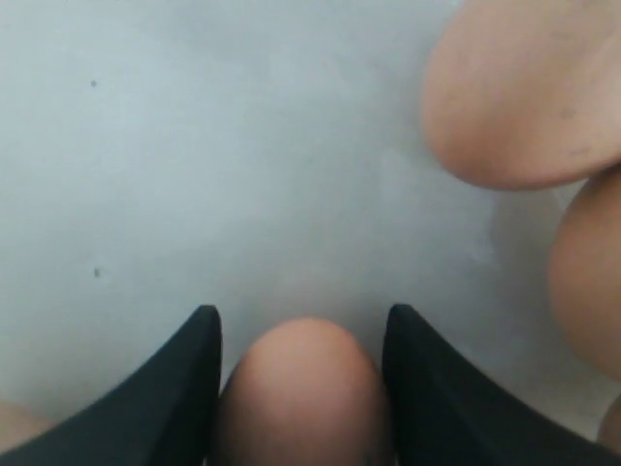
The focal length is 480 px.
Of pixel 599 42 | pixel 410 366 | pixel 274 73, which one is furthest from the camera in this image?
pixel 274 73

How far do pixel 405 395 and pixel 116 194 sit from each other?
8.6 cm

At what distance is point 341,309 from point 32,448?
7.7 centimetres

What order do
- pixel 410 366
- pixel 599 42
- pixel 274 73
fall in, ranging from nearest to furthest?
pixel 599 42 < pixel 410 366 < pixel 274 73

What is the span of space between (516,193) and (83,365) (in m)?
0.122

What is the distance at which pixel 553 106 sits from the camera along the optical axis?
0.246 feet

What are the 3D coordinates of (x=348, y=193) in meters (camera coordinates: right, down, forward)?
(0.010, -0.005, 0.121)

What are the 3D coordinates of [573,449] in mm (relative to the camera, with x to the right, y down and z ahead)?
(35, 32, 64)

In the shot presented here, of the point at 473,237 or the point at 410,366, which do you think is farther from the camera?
the point at 473,237

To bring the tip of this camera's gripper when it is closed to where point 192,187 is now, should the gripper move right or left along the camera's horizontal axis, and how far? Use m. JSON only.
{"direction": "left", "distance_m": 0.030}

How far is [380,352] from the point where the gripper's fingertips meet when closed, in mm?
20

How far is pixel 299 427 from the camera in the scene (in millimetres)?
88

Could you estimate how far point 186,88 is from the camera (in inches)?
4.78

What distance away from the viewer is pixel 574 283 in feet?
0.301

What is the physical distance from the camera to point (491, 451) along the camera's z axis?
0.208 ft

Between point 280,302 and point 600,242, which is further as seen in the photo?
point 280,302

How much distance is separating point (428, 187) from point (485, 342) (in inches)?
1.65

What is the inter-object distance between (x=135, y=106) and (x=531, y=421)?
0.110 metres

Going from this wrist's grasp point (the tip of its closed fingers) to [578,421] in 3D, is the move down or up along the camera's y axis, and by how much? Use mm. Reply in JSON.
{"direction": "down", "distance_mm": 21}

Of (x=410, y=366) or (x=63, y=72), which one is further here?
(x=63, y=72)

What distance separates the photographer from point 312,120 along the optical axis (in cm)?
12.0

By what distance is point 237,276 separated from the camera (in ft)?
0.413

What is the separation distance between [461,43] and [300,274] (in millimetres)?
68

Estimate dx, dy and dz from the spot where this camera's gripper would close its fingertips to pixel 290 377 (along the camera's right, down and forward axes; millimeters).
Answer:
(-3, 0, -28)

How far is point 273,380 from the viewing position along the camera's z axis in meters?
0.092

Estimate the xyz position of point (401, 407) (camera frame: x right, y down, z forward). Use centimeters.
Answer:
(2.0, 4.1, 10.2)

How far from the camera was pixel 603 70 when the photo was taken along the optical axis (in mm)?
71
